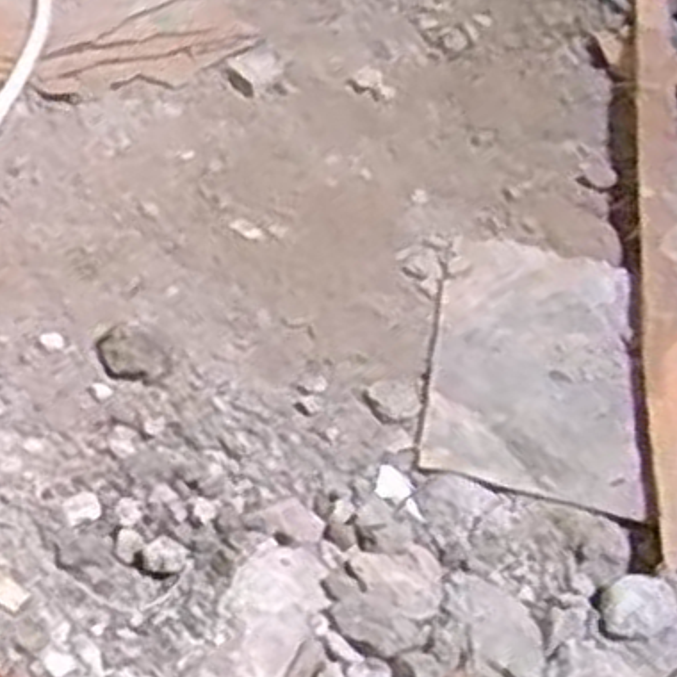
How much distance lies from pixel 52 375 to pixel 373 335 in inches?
5.63

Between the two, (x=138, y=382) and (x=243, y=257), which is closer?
(x=138, y=382)

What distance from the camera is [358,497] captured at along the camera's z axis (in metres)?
0.495

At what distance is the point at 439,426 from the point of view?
0.524 m

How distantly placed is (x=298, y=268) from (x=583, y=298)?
13.4 centimetres

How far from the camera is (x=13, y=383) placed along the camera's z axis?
1.719 feet

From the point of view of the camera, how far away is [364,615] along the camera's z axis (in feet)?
1.471

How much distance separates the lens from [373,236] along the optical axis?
2.069 feet

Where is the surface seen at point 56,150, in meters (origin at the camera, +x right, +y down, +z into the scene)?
(-0.145, -0.096, 0.650)

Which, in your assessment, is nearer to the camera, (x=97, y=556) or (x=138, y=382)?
(x=97, y=556)

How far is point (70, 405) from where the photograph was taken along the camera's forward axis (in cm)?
51.3

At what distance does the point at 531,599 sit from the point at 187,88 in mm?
365

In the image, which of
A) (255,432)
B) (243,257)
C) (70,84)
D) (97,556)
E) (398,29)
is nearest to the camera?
(97,556)

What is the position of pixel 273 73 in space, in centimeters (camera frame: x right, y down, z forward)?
(-3.6, -14.7, 71.2)

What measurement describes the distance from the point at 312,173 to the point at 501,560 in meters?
0.259

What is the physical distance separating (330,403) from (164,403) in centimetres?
6.9

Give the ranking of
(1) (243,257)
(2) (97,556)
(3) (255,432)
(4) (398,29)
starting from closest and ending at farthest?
(2) (97,556) → (3) (255,432) → (1) (243,257) → (4) (398,29)

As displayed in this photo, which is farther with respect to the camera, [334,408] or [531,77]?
[531,77]

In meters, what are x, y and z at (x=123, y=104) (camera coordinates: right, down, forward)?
(-0.116, -0.127, 0.690)

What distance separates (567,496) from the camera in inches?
19.93

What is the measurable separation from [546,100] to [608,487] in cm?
30.8

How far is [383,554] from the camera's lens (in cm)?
47.4

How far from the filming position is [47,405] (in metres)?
0.514
